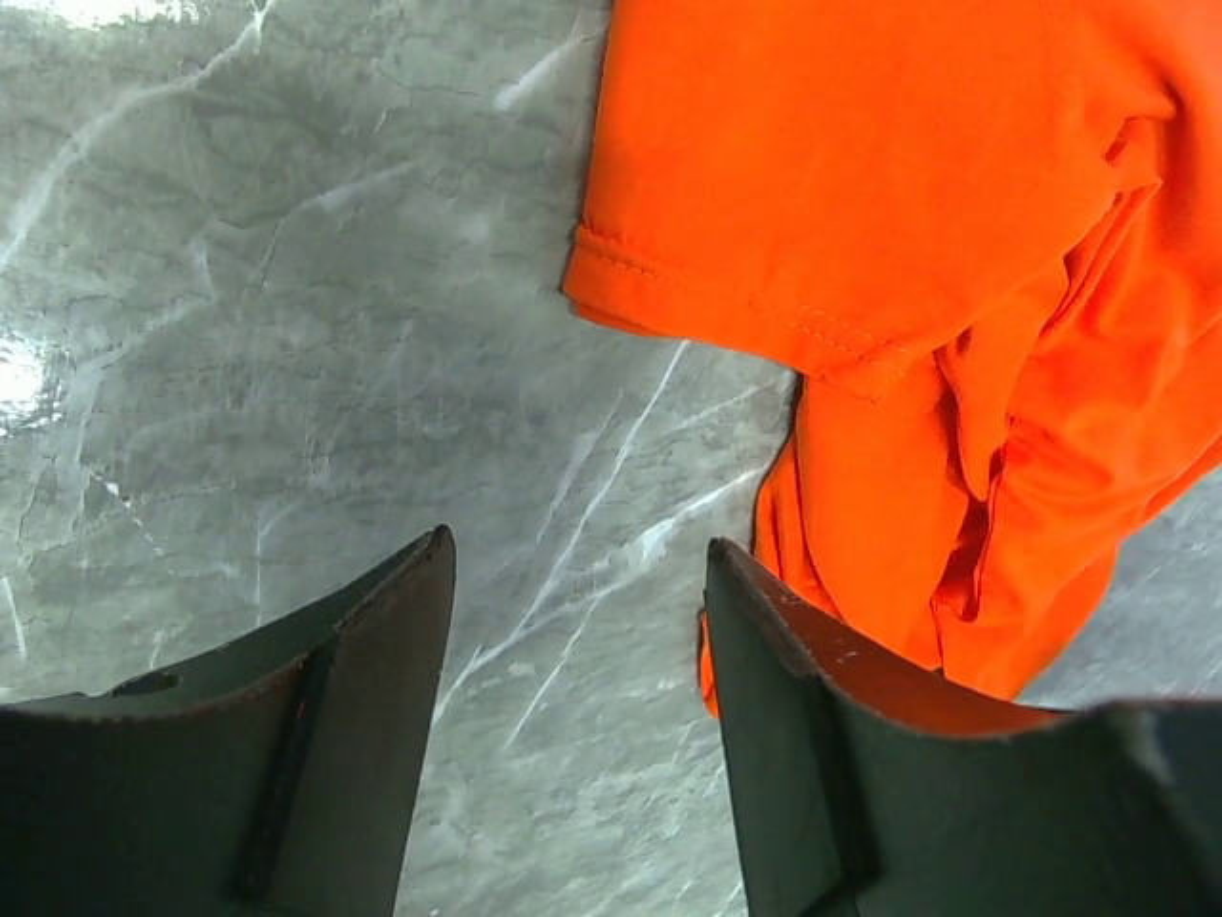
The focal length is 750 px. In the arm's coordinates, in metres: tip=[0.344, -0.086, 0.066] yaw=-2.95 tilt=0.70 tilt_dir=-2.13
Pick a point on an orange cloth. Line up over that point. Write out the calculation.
Orange cloth: pixel (944, 209)
Spot straight below the gripper: (482, 459)
Error right in the image ≈ 0.111 m
Error up in the image ≈ 0.062 m
Image right, in the arm's axes = (cos(yaw), sin(yaw)) = (cos(-2.95), sin(-2.95)) = (-0.982, -0.190)
Image up, in the arm's axes = (-sin(yaw), cos(yaw)) = (0.190, -0.982)
Move = error right · image right + error up · image up = 0.111 · (-0.982, -0.190) + 0.062 · (0.190, -0.982) = (-0.097, -0.082) m
New position = tip + move = (0.344, -0.086) + (-0.097, -0.082) = (0.247, -0.168) m
Distance to move = √((-0.097)² + (-0.082)²) = 0.127 m
Lined up to begin with (within 0.02 m)? 0.127 ≥ 0.02, so no
